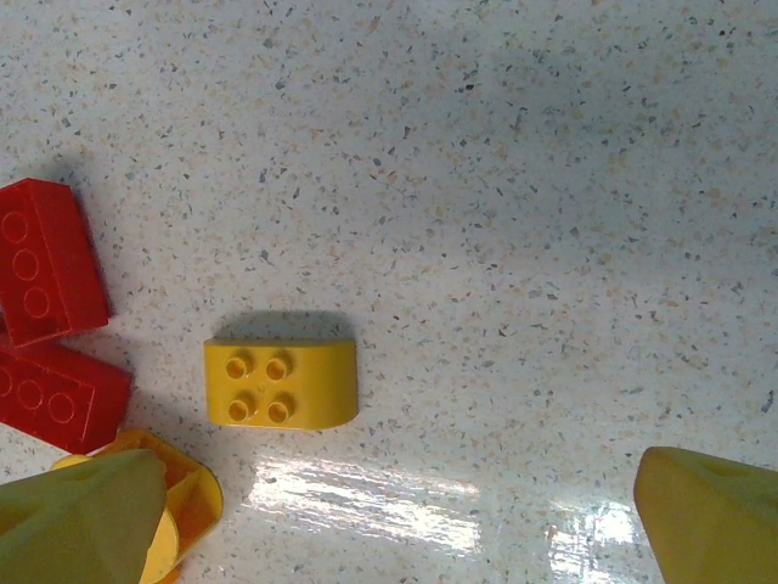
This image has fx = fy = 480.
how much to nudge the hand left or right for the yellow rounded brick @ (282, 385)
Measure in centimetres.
left by 4.2
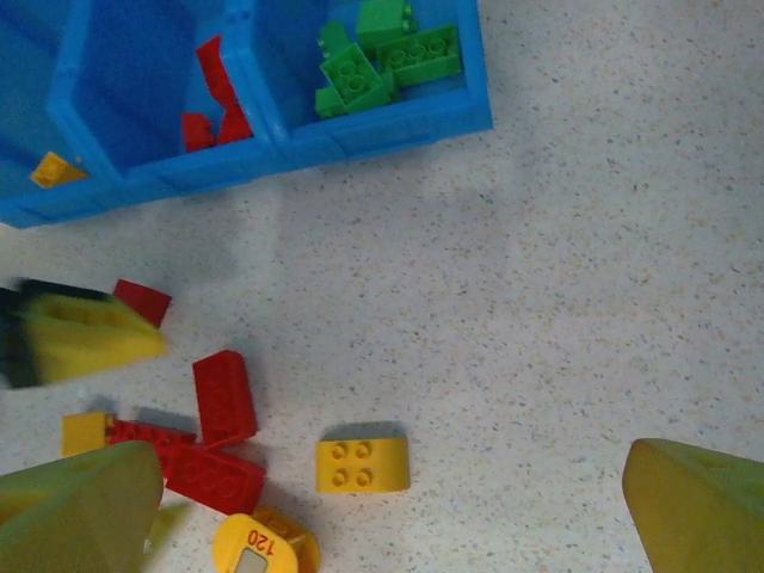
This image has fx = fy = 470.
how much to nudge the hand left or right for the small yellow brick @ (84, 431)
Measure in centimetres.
left by 23.9
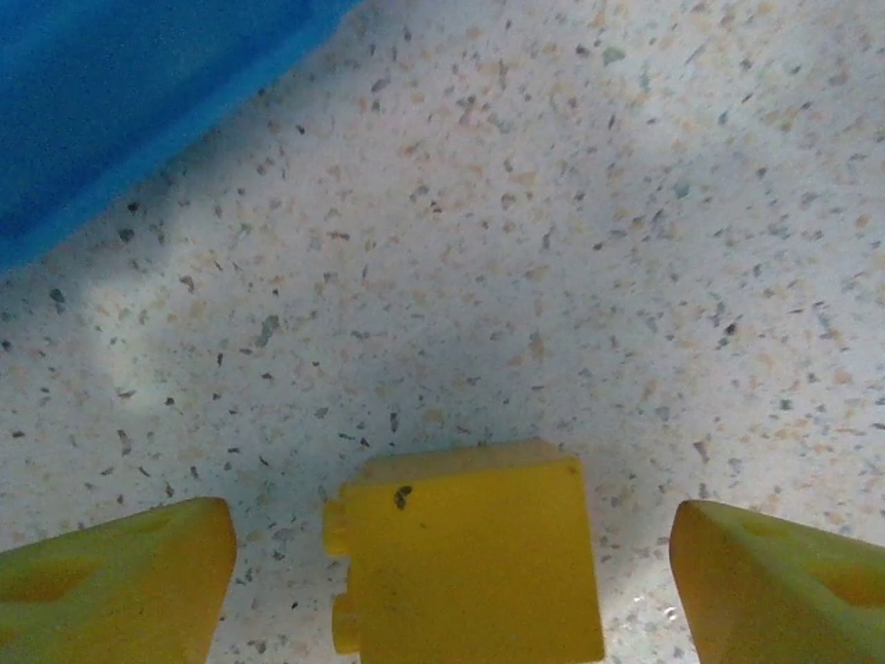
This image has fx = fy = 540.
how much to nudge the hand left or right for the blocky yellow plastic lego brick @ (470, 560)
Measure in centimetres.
right by 0.3
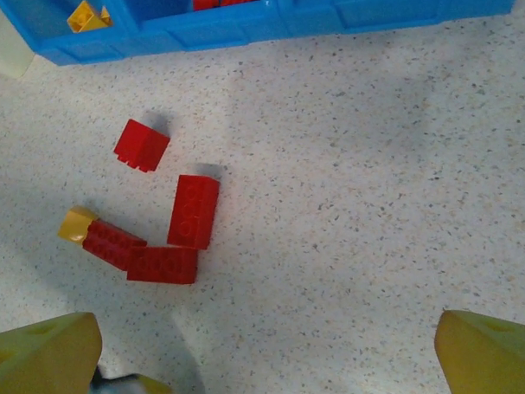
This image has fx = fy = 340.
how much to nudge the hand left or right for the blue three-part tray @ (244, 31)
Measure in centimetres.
left by 1.7
